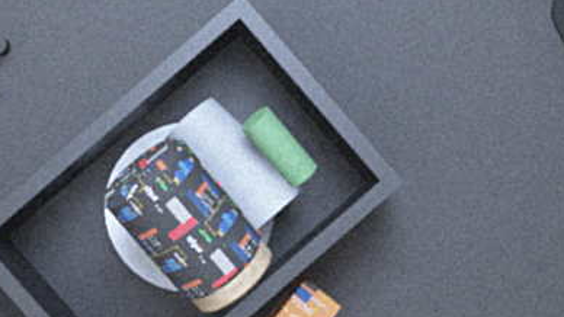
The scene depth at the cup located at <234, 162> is 42.2 inches.
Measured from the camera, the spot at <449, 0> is 46.2 inches away.
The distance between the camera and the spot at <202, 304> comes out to 40.6 inches.
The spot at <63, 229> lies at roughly 45.3 inches from the camera.
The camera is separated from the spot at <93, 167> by 45.4 inches.
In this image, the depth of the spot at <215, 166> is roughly 42.3 inches.
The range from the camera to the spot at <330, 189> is 45.7 inches.
